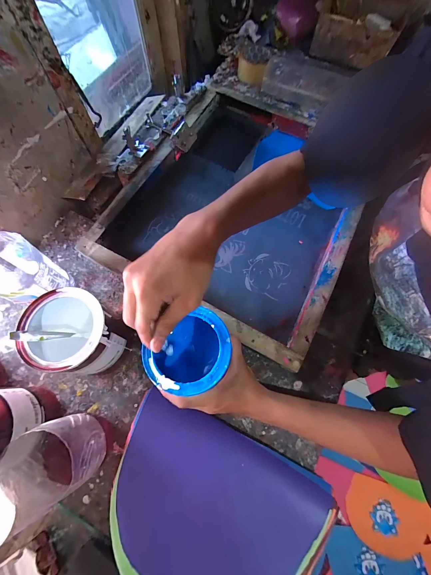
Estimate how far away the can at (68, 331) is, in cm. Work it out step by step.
Endpoints: (10, 338), (124, 338)
True span ≈ 17.5 cm
Span in pixels = 124 − 10 = 114 px
Focal length ≈ 250 px
Distance from the camera = focal length × true span ÷ span in pixels = 250 × 17.5 ÷ 114 = 38.4 cm
